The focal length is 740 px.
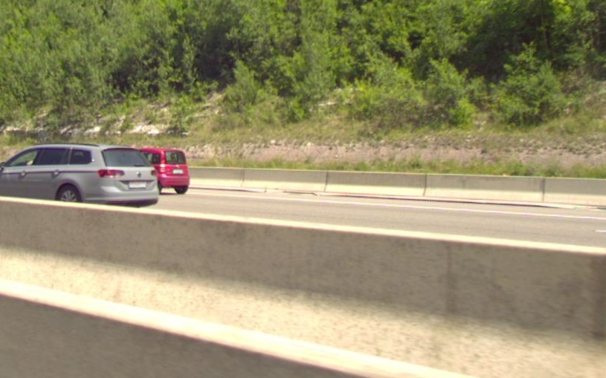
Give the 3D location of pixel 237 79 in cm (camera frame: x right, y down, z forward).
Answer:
(-340, -556, 3856)

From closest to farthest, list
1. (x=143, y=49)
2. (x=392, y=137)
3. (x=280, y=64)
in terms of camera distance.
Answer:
1. (x=392, y=137)
2. (x=280, y=64)
3. (x=143, y=49)

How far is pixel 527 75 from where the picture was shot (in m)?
32.3

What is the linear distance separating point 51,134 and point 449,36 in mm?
24289

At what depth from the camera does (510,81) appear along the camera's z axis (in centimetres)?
3248

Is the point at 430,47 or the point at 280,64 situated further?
the point at 280,64

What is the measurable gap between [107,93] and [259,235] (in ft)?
107

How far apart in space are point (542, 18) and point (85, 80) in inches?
981

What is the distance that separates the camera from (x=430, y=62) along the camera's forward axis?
3614cm

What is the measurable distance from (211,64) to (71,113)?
1033 centimetres

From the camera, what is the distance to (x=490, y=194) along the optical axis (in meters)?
24.8

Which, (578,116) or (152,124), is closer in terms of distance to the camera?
(578,116)

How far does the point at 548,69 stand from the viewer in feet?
110

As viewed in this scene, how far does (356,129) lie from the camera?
34001 mm

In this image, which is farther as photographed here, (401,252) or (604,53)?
(604,53)

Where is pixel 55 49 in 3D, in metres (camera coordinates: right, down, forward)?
(-16.81, -9.23, 48.32)

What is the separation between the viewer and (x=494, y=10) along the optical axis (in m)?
33.0

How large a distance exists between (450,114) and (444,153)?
3120mm

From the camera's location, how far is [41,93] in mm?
46353

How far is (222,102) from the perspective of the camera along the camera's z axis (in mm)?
40253

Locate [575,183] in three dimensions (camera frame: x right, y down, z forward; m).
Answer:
(7.77, -0.25, 23.89)

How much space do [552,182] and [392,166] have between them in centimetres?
749

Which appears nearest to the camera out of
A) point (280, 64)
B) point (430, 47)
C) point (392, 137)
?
point (392, 137)
